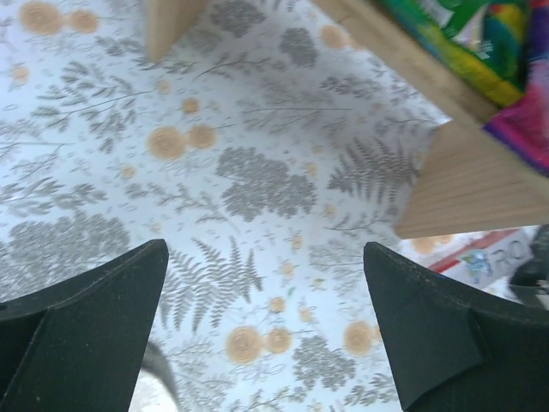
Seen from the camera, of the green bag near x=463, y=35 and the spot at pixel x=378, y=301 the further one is the green bag near x=463, y=35.
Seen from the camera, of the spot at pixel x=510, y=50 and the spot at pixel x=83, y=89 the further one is the spot at pixel x=83, y=89.
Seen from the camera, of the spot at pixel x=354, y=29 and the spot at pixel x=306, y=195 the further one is the spot at pixel x=306, y=195.
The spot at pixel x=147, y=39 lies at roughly 34.7 centimetres from the camera.
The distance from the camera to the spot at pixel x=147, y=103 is 37.5 centimetres.
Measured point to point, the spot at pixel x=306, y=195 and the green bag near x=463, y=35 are 24.1 centimetres apart.
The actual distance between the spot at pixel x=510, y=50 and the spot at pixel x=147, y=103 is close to 33.4 centimetres.
